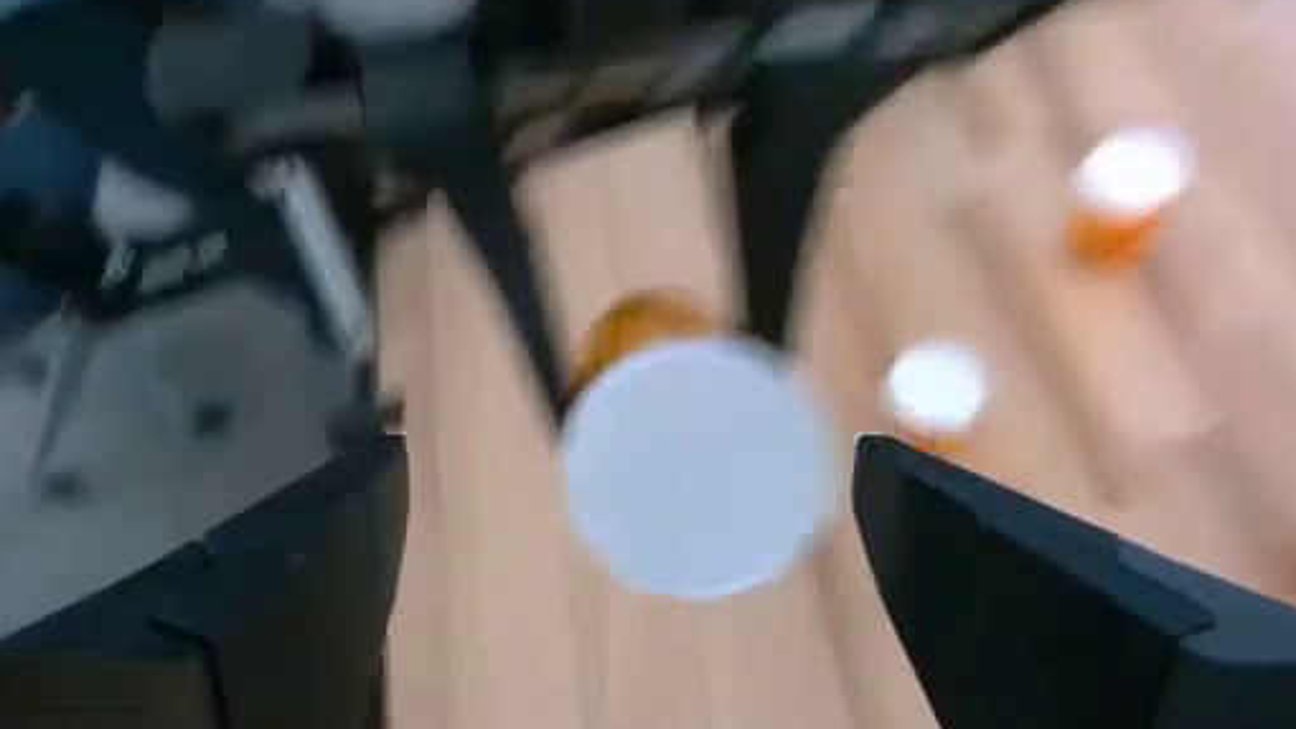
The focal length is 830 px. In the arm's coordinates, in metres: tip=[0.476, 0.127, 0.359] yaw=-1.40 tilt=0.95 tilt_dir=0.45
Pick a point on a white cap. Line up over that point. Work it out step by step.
White cap: at (697, 466)
Where the gripper would land: (706, 543)
Offset right in the image ≈ 0.001 m
Offset up in the image ≈ 0.011 m
Image right, in the arm's axes = (cos(yaw), sin(yaw)) = (cos(-1.40), sin(-1.40)) = (0.170, -0.985)
Image up, in the arm's axes = (-sin(yaw), cos(yaw)) = (0.985, 0.170)
Move = offset right · image right + offset up · image up = 0.001 · (0.170, -0.985) + 0.011 · (0.985, 0.170) = (0.011, 0.001) m
New position = tip + move = (0.476, 0.127) + (0.011, 0.001) = (0.487, 0.128) m
Length of the move = √(0.011² + 0.001²) = 0.011 m
Lined up before moving (within 0.02 m)? 0.011 < 0.02, so yes
